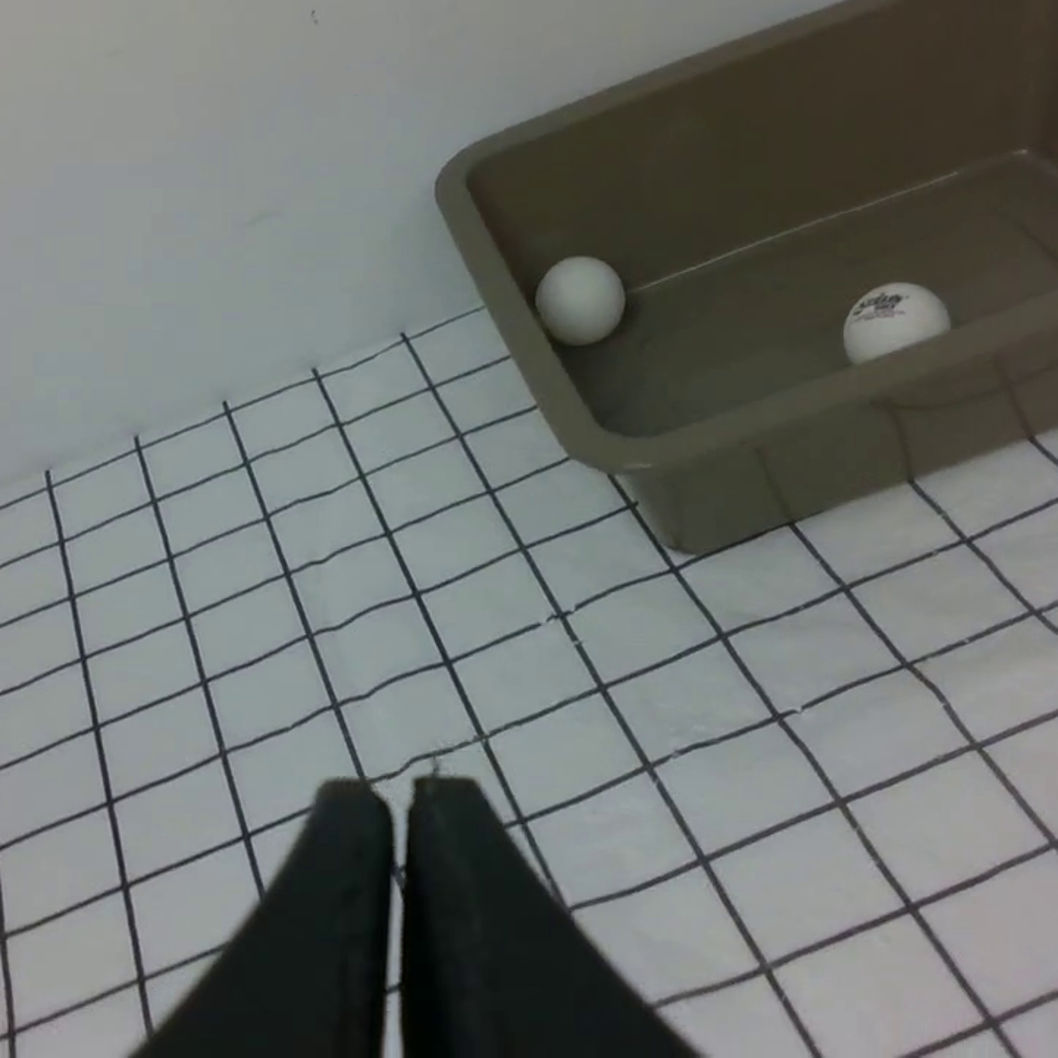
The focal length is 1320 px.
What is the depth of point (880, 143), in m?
0.609
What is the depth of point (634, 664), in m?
0.494
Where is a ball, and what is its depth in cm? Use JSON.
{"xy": [581, 288], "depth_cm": 58.6}
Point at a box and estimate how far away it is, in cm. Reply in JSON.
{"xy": [1013, 152], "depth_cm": 61.9}
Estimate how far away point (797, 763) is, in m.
0.449
